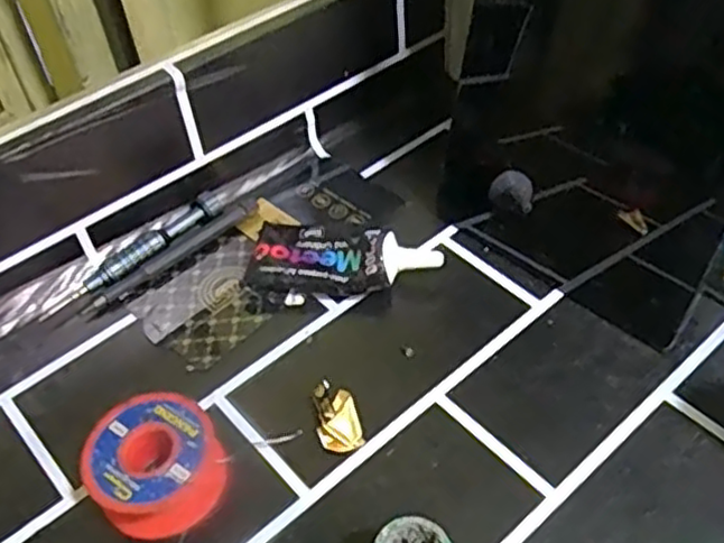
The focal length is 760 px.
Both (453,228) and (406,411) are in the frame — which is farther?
(453,228)

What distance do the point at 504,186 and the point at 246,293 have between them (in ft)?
0.55

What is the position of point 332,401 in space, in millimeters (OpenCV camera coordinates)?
(-14, 59, 345)

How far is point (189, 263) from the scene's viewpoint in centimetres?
41.3

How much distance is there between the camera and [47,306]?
1.284 ft

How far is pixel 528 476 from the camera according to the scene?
323mm

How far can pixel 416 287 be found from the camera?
0.39 meters

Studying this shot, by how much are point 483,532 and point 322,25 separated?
0.940 feet

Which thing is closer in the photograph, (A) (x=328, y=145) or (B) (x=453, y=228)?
(B) (x=453, y=228)

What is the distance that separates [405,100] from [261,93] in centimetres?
10.8

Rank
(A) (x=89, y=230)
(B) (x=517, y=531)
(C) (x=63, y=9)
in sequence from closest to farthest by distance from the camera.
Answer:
(B) (x=517, y=531), (A) (x=89, y=230), (C) (x=63, y=9)

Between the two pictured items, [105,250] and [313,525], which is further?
[105,250]

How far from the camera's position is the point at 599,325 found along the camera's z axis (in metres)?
0.38

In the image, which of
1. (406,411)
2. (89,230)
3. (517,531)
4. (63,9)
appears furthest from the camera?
(63,9)

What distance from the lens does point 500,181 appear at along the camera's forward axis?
0.45m

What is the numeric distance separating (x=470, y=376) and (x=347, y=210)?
129 millimetres

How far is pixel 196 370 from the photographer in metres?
0.37

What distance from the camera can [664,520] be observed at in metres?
0.31

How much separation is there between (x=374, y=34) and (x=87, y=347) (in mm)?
247

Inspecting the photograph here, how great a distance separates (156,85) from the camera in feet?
1.25

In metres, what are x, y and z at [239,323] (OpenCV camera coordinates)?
(-0.063, 0.027, 0.387)

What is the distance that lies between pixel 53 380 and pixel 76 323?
3.2 centimetres

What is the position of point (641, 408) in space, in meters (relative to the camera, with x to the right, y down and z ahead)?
(0.126, 0.062, 0.342)
